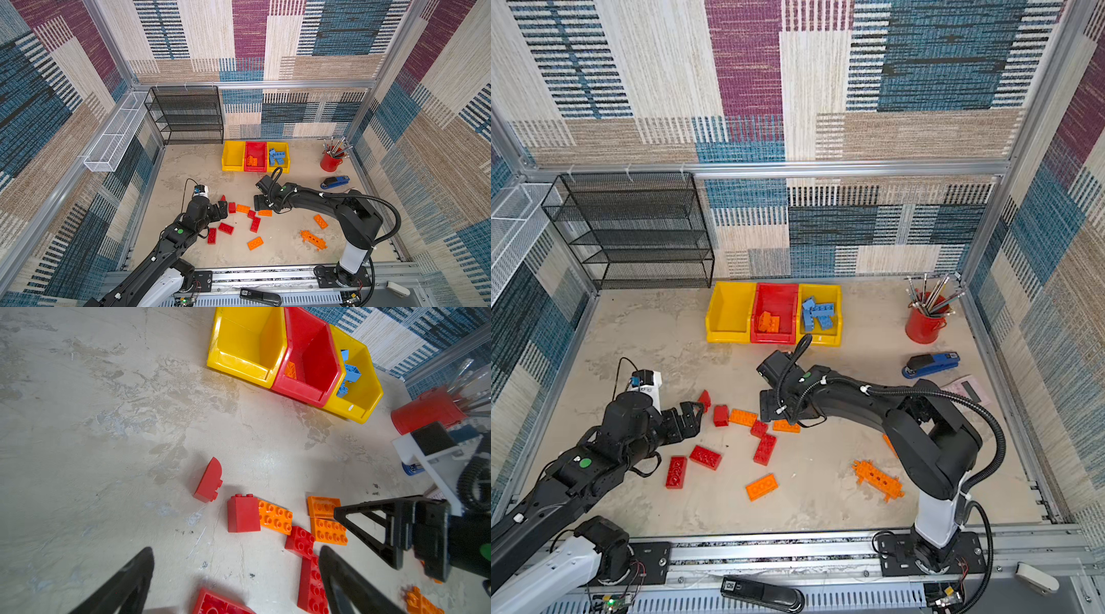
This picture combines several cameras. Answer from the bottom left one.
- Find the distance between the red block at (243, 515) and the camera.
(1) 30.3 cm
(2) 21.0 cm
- (2)
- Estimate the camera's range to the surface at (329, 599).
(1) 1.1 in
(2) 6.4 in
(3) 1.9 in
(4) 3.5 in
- (4)
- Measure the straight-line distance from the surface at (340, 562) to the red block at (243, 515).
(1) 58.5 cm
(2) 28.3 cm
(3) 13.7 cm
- (3)
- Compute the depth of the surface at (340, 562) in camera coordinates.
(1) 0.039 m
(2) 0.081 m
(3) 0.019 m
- (2)
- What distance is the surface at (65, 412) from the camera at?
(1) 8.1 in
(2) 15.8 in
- (1)
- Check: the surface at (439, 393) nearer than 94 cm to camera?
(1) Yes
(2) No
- (1)
